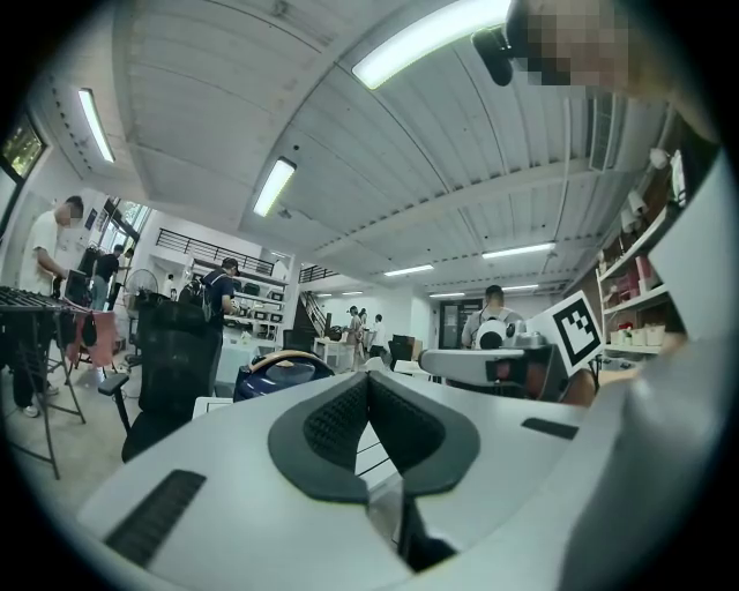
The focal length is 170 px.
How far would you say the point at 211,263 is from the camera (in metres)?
2.373

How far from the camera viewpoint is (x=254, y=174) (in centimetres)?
171.6

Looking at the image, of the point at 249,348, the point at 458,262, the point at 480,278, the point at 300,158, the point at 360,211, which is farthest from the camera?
the point at 480,278

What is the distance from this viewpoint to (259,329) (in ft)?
19.074

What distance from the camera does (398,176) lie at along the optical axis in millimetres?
1780

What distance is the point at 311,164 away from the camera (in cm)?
167.0

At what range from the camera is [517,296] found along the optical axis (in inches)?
170.52

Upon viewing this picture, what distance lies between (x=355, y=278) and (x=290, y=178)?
10.241ft

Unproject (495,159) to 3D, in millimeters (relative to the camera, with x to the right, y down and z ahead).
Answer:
(1311, -1331, 1289)

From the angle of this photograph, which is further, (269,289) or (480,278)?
(480,278)

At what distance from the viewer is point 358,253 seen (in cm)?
392.2

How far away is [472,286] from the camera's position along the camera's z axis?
4.805 m

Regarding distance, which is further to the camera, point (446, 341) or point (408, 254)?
point (446, 341)

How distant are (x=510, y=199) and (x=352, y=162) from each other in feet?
6.603

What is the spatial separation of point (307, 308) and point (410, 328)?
3.401 m

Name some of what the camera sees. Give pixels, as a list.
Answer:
- cooker (280, 375)

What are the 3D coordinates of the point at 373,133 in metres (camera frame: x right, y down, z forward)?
(0.055, -1.444, 1.284)

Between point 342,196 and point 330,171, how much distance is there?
45.3 centimetres
